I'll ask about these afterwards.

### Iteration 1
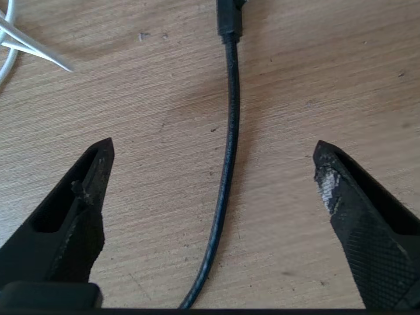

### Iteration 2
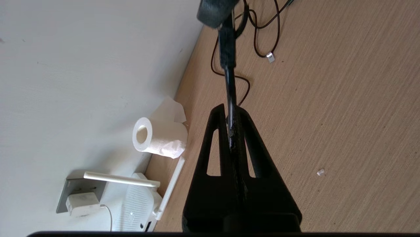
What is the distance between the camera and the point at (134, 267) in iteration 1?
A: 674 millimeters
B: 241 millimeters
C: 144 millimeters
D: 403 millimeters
C
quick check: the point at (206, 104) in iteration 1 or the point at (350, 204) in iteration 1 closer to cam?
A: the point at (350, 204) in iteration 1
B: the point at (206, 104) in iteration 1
A
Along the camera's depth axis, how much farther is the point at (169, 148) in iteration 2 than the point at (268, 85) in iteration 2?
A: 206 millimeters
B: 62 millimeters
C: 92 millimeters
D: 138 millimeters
C
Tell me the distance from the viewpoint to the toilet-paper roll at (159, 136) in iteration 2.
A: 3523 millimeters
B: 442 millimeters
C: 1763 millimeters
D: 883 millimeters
B
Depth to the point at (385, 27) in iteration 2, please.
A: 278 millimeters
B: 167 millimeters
A
